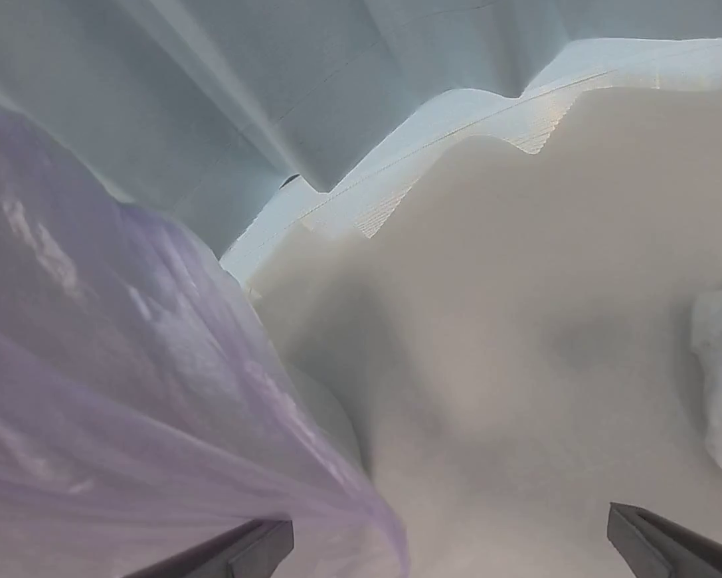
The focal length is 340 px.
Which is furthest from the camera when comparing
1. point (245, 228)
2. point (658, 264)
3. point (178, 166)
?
point (245, 228)

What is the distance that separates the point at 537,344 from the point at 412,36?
1.089 ft

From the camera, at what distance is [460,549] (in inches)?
5.44

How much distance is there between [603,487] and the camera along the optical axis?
4.44 inches

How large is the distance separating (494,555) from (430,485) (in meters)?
0.053

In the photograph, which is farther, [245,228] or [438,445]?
[245,228]

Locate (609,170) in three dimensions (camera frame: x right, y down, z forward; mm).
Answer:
(179, -98, 213)

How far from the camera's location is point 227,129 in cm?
41.5

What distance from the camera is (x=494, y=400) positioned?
174 millimetres

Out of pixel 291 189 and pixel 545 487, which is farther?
pixel 291 189

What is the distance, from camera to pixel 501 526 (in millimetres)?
132

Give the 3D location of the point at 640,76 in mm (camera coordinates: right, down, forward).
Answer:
(264, -236, 254)

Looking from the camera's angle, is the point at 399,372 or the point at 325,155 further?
the point at 325,155

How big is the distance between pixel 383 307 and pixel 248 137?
11.86 inches

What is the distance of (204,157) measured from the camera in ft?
1.348

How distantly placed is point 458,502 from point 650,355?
5.10 inches

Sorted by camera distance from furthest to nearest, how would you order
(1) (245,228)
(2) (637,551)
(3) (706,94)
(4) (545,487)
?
(1) (245,228), (3) (706,94), (4) (545,487), (2) (637,551)

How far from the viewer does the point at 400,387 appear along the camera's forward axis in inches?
8.68

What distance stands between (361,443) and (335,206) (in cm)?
29.4

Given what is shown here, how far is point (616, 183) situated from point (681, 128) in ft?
0.294

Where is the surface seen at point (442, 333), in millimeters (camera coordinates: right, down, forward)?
(54, 29, 223)

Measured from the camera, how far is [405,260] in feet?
0.950

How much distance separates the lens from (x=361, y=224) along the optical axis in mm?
365
